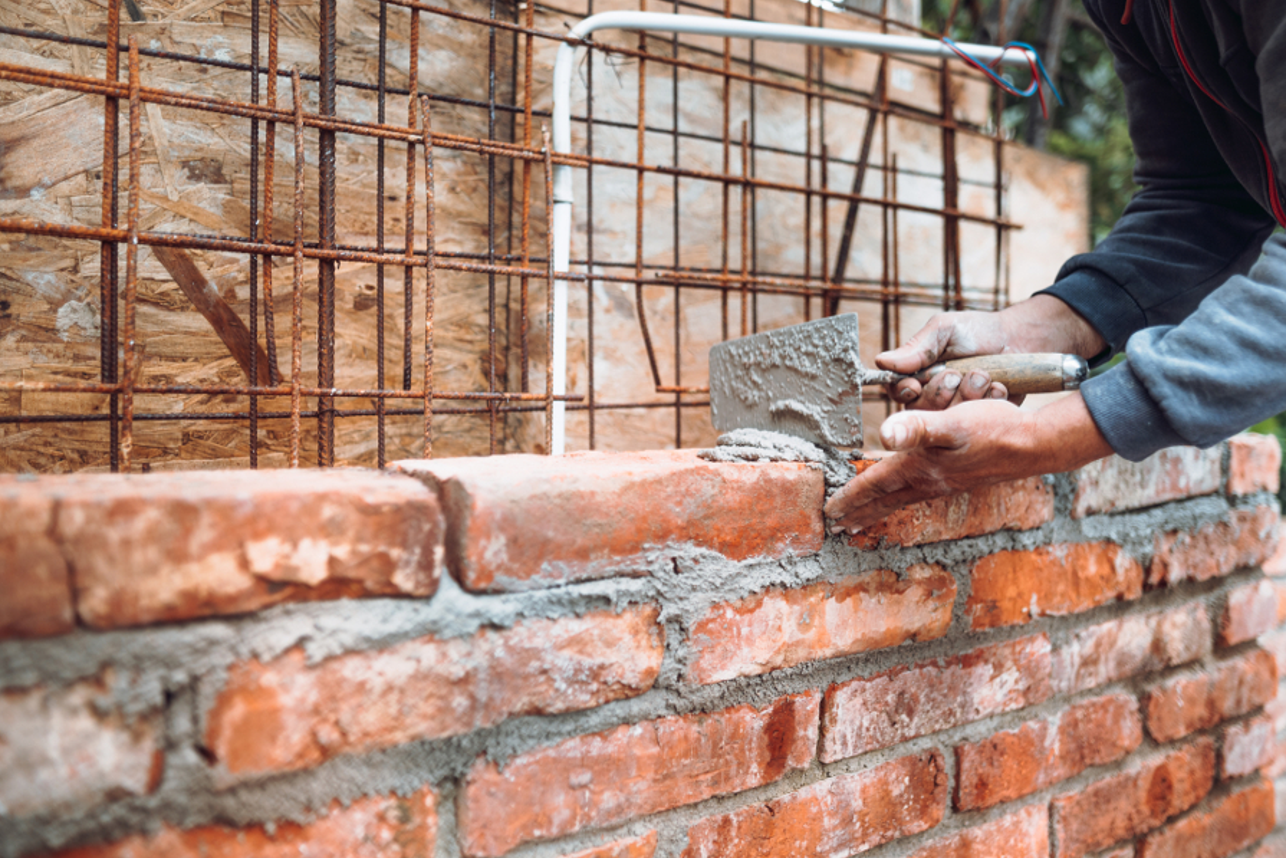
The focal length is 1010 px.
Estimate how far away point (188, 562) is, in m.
0.464
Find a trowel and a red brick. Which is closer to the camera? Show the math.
Trowel: at (835, 378), depth ≈ 67.3 cm
Red brick: at (428, 689), depth ≈ 51.5 cm
Depths: 51.5 < 67.3
Closer to the camera: red brick
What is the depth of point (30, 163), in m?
0.908
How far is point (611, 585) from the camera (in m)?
0.572
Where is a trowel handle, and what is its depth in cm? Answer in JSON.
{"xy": [1007, 372], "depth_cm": 71.6}
